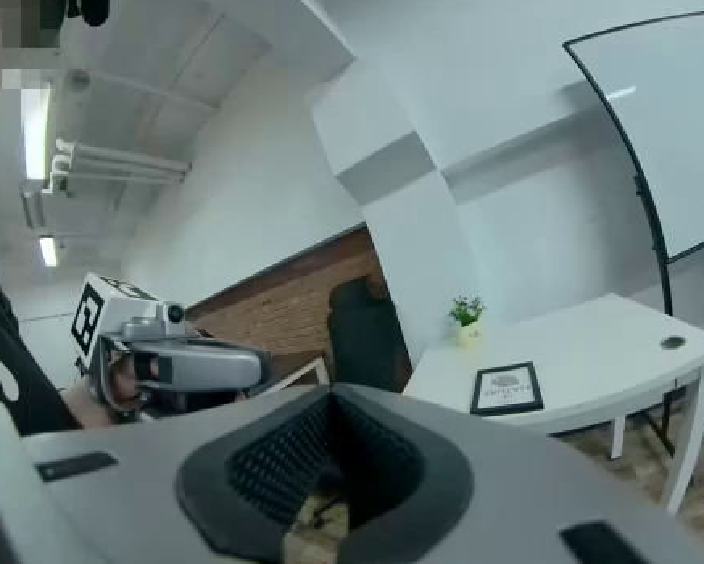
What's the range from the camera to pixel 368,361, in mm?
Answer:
1221 millimetres.
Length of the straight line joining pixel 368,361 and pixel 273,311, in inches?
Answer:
36.9 inches.
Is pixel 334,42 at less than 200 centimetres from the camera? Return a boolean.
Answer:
True
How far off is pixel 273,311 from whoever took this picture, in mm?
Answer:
1828 millimetres.
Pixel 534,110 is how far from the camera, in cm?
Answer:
74.6 centimetres.
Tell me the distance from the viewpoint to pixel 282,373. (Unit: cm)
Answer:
136.7 centimetres.
